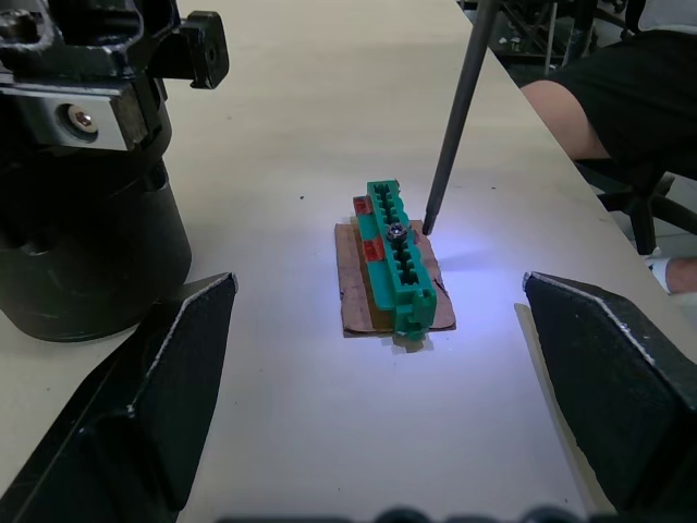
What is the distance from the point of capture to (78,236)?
0.268 ft

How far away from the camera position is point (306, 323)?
0.352 feet

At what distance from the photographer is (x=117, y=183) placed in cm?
8.1

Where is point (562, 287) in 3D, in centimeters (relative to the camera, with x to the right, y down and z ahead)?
(4.3, 0.6, 8.5)

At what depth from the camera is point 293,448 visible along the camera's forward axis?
8.6 cm

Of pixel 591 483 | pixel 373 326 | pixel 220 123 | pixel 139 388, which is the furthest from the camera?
pixel 220 123

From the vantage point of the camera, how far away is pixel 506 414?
3.58 inches

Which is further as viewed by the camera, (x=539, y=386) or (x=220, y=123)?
(x=220, y=123)

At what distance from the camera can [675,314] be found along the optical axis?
0.107 meters

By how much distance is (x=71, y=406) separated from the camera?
0.060 meters

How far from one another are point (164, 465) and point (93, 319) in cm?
4.8

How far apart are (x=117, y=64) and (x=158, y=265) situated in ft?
0.169

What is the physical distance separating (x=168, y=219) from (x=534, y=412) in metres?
0.094

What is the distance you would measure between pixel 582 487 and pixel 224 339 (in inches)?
3.12

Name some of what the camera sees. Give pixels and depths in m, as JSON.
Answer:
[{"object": "small green block", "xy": [399, 263], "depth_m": 0.103}]

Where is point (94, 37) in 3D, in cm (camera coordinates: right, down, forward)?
(-3.9, -3.4, 6.5)

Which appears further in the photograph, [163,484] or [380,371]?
[380,371]

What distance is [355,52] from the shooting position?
237 millimetres
